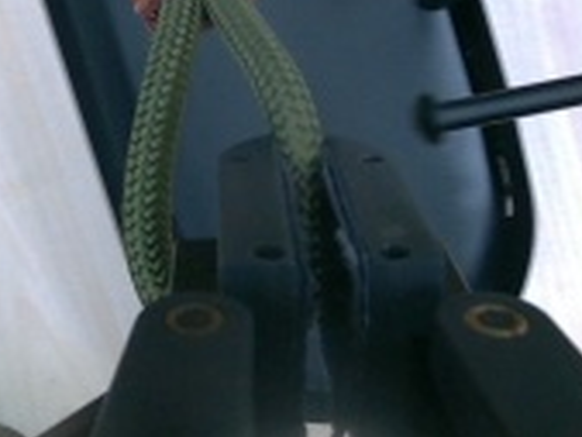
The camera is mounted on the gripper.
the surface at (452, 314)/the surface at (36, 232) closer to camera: The surface at (452, 314)
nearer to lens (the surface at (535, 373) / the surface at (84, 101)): The surface at (535, 373)
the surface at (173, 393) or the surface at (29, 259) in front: The surface at (173, 393)
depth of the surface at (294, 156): 11.1 centimeters
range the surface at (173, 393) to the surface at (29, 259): 27.1 centimeters
